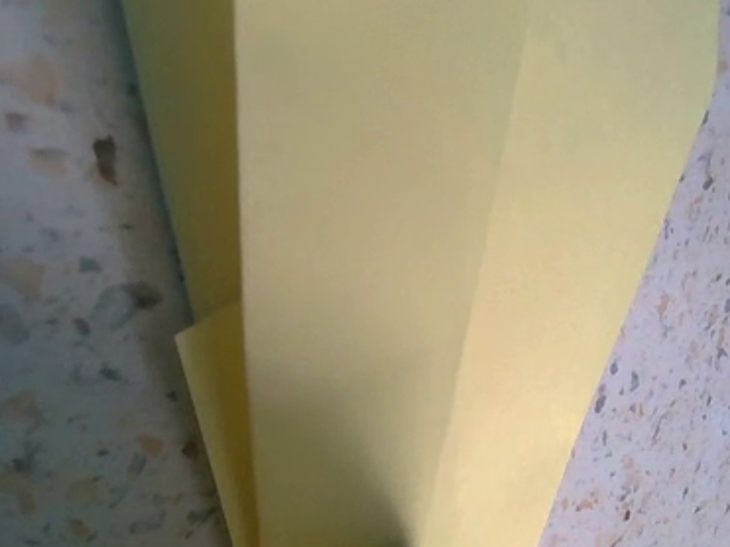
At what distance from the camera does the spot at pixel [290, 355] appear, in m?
0.075 meters
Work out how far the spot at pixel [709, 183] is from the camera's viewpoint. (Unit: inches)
5.1 inches
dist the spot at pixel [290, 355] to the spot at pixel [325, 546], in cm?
2.3 centimeters
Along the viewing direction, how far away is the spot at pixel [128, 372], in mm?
66 millimeters
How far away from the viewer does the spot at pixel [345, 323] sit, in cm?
7.9 centimeters
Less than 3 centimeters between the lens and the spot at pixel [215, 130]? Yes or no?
No
